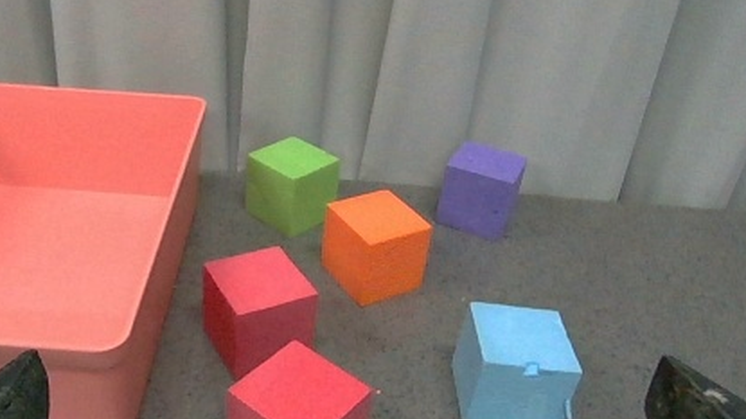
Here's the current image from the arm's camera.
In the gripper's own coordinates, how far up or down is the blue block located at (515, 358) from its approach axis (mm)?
Down: 208 mm
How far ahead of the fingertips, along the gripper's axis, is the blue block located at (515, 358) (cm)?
Approximately 26.3 cm
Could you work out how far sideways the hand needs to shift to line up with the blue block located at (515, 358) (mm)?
Right: 135 mm
